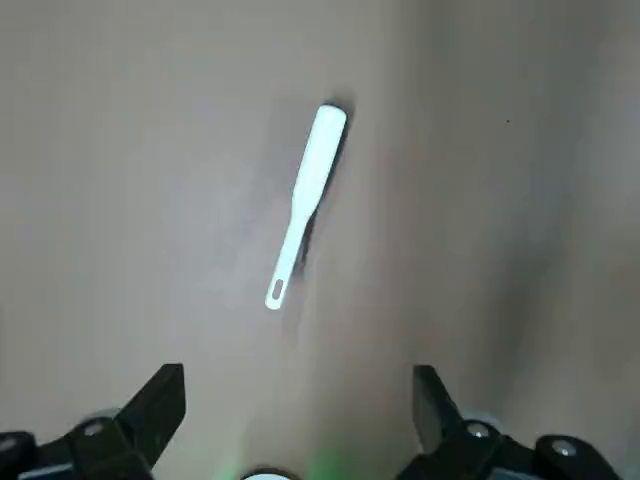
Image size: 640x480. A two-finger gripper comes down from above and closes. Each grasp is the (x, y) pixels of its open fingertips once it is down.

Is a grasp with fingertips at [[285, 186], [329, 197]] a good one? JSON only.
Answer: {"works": true}

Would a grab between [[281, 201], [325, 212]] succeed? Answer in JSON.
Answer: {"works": true}

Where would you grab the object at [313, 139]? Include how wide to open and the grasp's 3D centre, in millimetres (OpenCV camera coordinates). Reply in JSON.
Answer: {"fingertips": [[285, 200], [321, 211]], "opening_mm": 54, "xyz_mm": [-26, -56, 552]}

